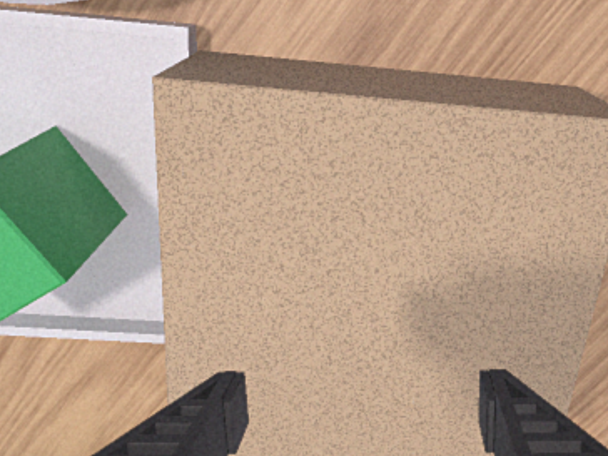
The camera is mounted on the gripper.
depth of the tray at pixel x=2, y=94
Approximately 32.5 cm
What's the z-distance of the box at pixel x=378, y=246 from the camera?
Approximately 25.7 cm
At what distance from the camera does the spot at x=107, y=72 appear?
Approximately 31.7 cm
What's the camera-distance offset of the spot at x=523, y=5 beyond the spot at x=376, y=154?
Approximately 5.0 cm
